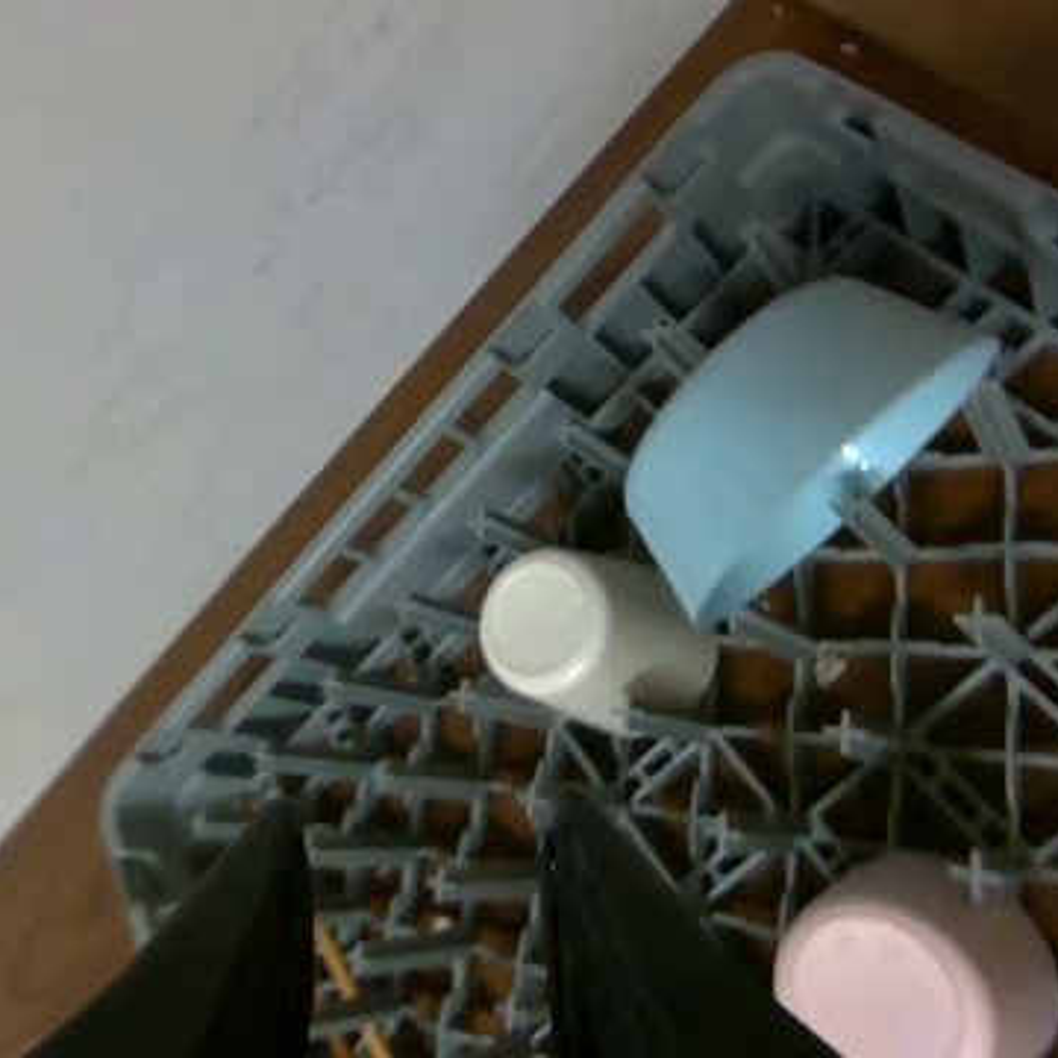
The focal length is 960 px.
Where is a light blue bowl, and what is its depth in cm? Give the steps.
Position in the image: (818, 398)
Endpoints: (656, 561), (913, 304)
Span in the image = √((913 − 656)² + (561 − 304)²) = 363 px
Physical span ≈ 10.2 cm
Distance from the camera = focal length × physical span ÷ span in the image = 960 × 10.2 ÷ 363 = 27.0 cm
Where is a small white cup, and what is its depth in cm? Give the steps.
Position in the image: (598, 648)
Endpoints: (572, 715), (624, 562)
Span in the image = √((624 − 572)² + (715 − 562)²) = 162 px
Physical span ≈ 6.3 cm
Distance from the camera = focal length × physical span ÷ span in the image = 960 × 6.3 ÷ 162 = 37.3 cm
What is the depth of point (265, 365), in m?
0.543
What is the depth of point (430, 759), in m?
0.496
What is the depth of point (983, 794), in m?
0.339
